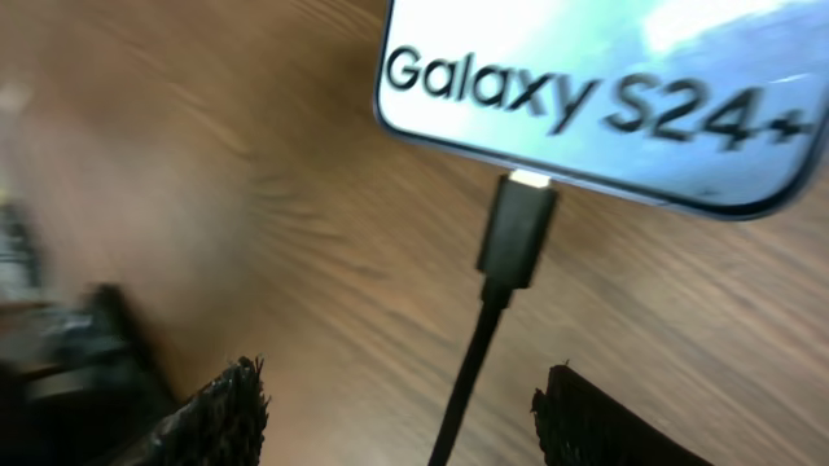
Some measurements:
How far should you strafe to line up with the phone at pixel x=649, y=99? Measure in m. Close to 0.03 metres to the right.
